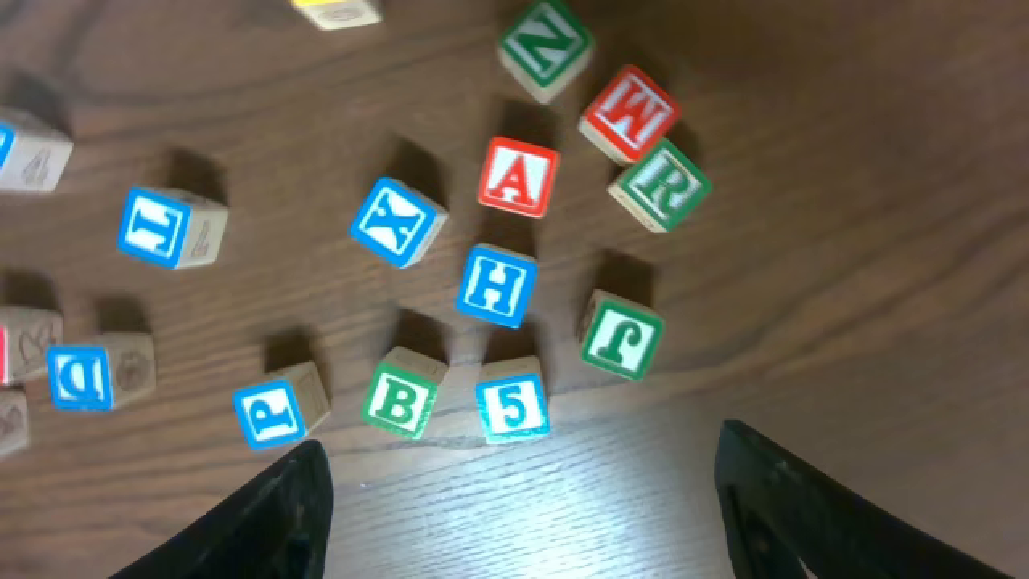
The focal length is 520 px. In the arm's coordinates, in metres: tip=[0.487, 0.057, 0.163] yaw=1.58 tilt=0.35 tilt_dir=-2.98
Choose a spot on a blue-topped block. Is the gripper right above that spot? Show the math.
Blue-topped block: at (494, 295)
Going straight down, the gripper lands at: (529, 329)
Offset right in the picture ≈ -0.016 m
Offset up in the picture ≈ 0.020 m
Picture right, in the arm's axes = (cos(yaw), sin(yaw)) = (cos(1.58), sin(1.58)) = (-0.009, 1.000)
Picture up, in the arm's axes = (-sin(yaw), cos(yaw)) = (-1.000, -0.009)
Move = offset right × picture right + offset up × picture up = -0.016 × (-0.009, 1.000) + 0.020 × (-1.000, -0.009) = (-0.020, -0.016) m
Goal = tip + move = (0.487, 0.057) + (-0.020, -0.016) = (0.467, 0.041) m
Length of the move = √((-0.020)² + (-0.016)²) = 0.026 m
Lined up (within 0.02 m)? 0.026 ≥ 0.02, so no
